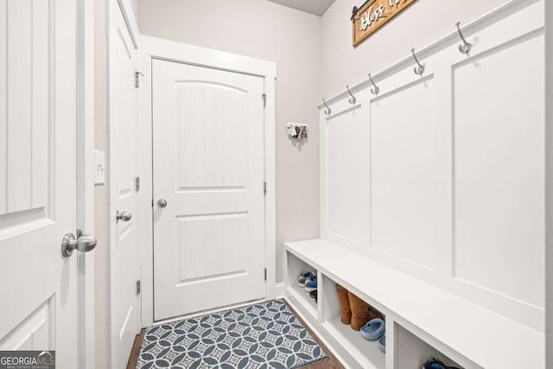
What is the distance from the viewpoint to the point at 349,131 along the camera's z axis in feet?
6.42

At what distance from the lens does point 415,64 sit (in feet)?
4.61

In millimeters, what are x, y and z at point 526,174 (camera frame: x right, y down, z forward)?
(975, -37, 982)

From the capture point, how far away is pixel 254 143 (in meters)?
2.06

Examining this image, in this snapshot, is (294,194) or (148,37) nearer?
(148,37)

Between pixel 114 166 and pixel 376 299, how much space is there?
54.3 inches

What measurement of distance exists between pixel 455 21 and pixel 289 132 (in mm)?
1289

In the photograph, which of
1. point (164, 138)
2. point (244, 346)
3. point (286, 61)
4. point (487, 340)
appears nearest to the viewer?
point (487, 340)

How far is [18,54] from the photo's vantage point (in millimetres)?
529

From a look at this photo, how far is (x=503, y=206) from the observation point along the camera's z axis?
106cm

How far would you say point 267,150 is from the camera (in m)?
2.10

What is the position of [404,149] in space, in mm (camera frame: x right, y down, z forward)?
(759, -209, 1489)

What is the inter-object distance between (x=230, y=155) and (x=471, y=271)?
1.64 metres

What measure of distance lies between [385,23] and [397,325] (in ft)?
5.72

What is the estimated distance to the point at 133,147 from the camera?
62.7 inches

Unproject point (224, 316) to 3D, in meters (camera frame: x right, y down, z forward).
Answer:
(-0.39, 0.99, 1.88)

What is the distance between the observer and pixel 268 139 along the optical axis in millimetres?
2102

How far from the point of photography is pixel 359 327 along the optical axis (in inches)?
61.5

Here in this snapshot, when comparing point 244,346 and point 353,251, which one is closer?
point 244,346

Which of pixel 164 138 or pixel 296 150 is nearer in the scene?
pixel 164 138

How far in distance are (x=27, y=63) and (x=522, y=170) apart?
5.24 ft

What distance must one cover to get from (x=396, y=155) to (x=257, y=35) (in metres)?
1.50

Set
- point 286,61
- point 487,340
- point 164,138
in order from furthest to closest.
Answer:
point 286,61
point 164,138
point 487,340
